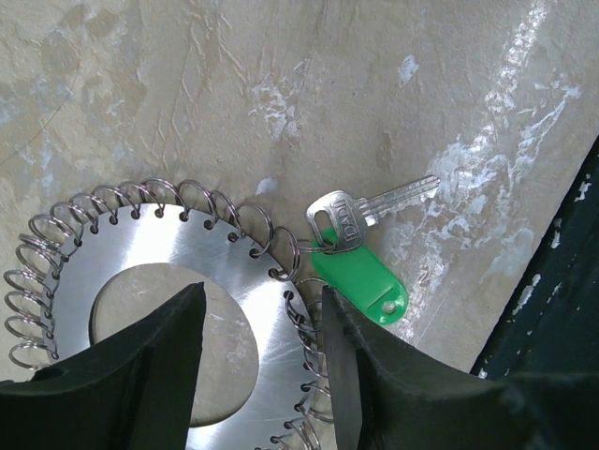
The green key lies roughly 40 millimeters from the fingertips.
